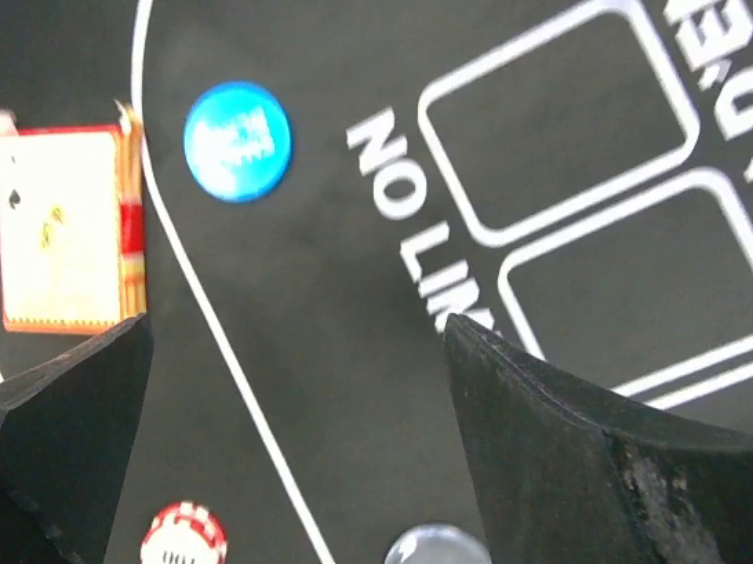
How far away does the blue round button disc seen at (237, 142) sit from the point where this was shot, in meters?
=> 0.242 m
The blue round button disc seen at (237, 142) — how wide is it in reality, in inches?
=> 2.0 in
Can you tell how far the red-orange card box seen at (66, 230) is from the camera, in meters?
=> 0.244 m
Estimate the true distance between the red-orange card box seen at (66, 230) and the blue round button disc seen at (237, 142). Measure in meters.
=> 0.087 m
